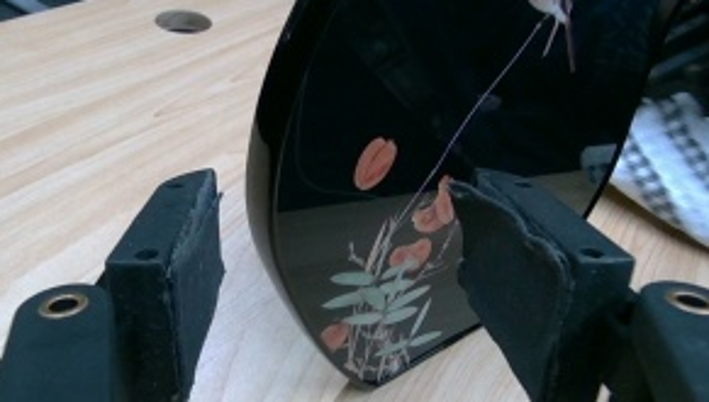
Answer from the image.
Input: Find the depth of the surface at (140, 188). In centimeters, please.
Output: 29.0 cm
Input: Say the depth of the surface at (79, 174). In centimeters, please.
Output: 28.9 cm
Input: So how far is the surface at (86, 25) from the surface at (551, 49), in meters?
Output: 0.386 m
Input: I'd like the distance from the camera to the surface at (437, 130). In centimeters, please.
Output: 16.9 cm
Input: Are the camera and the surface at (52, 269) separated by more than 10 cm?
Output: yes
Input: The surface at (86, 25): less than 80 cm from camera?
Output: yes
